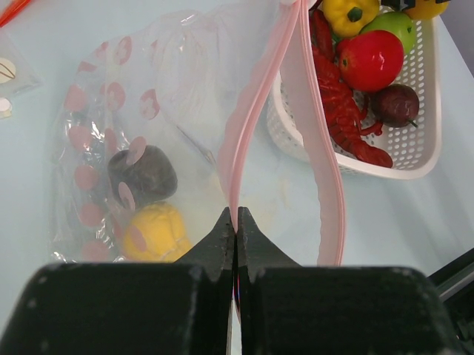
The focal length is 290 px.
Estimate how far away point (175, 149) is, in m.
0.333
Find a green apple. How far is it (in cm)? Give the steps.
Location: (395, 22)
Edge pixels: (374, 19), (415, 38)
Size in pixels = sqrt((415 - 374)^2 + (38 - 19)^2) = 45 px
Actual size ≈ 6.8 cm
Distance = focal length * actual size / size in pixels = 290 * 6.8 / 45 = 43.8 cm
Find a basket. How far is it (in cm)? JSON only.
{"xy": [413, 148], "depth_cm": 40.0}
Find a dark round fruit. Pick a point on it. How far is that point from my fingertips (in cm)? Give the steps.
Where the fingertips would meet: at (235, 208), depth ≈ 14.9 cm
Dark round fruit: at (150, 179), depth ≈ 31.0 cm
Ahead = object depth - fingertip depth = 31.0 - 14.9 = 16.1 cm
Right of the fingertips ≈ -9.2 cm
Down from the fingertips ≈ -1.2 cm
Total distance = sqrt(ahead^2 + right^2 + down^2) = sqrt(16.1^2 + (-9.2)^2 + (-1.2)^2) = 18.6 cm
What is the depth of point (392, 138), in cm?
43.0
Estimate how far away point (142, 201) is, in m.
0.303
